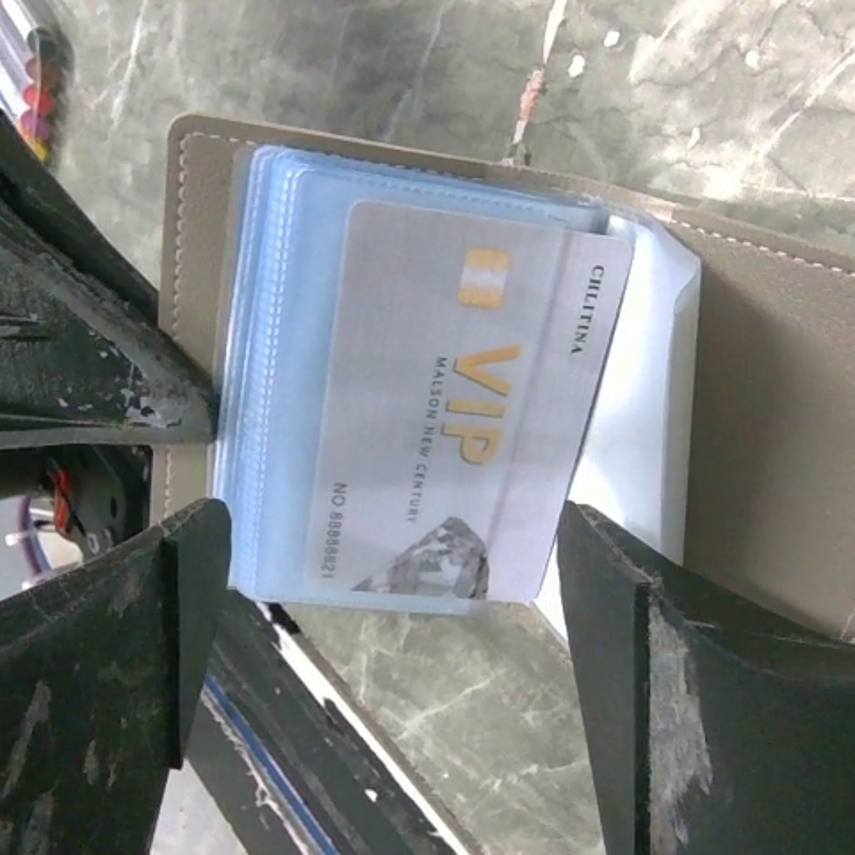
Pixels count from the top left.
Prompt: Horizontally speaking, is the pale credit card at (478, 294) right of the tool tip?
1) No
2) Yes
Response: 2

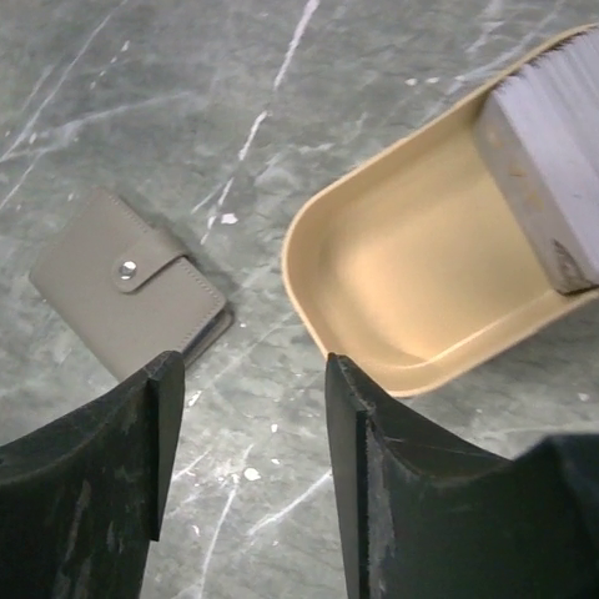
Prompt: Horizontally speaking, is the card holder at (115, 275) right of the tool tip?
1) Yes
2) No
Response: 2

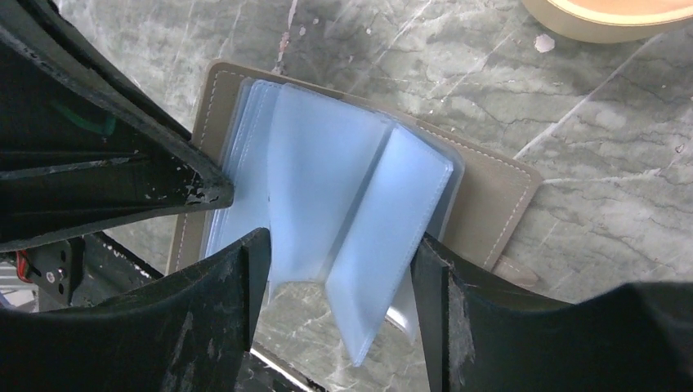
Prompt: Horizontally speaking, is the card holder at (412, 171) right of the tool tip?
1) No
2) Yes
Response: 2

